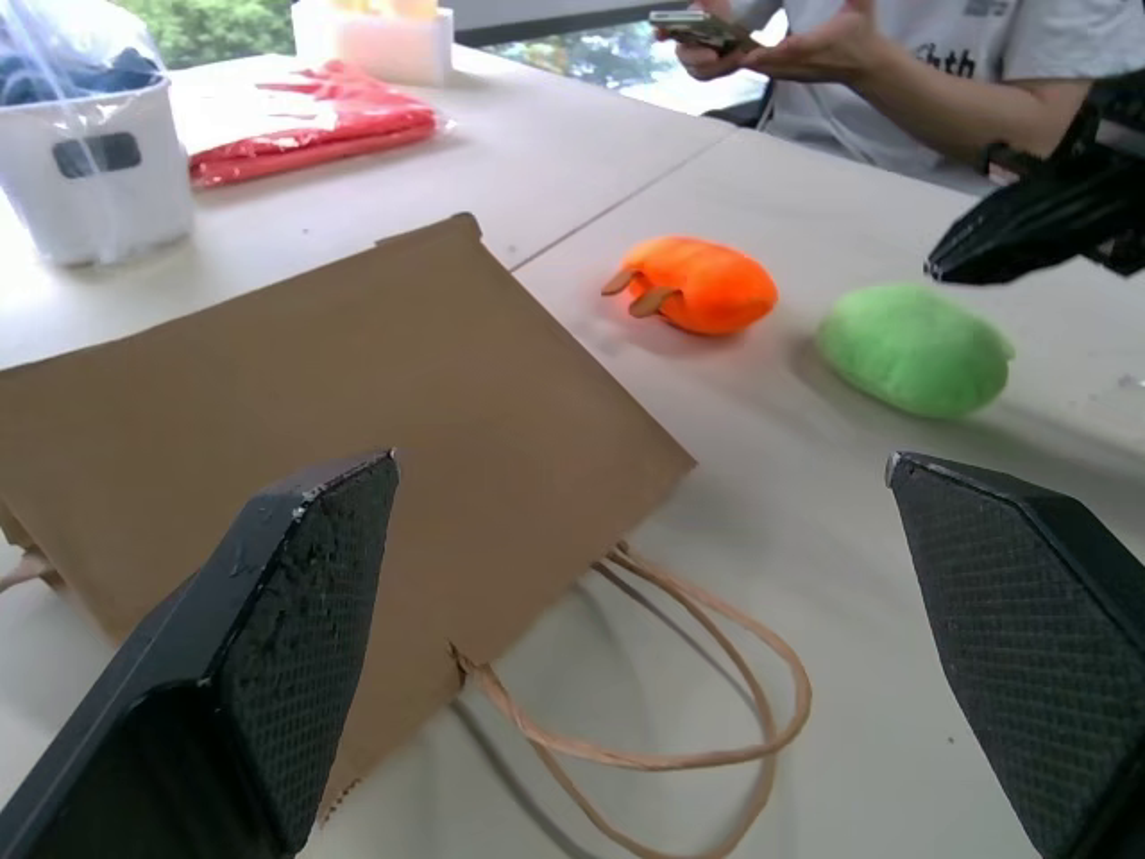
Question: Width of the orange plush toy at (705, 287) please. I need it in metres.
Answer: 0.048 m

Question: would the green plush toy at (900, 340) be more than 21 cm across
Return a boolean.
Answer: false

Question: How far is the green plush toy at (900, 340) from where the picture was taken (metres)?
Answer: Roughly 0.352 m from the viewpoint.

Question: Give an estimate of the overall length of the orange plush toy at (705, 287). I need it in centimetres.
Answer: 8.5 cm or so.

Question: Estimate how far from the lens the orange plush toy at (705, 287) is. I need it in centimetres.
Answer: Roughly 37.1 cm from the viewpoint.

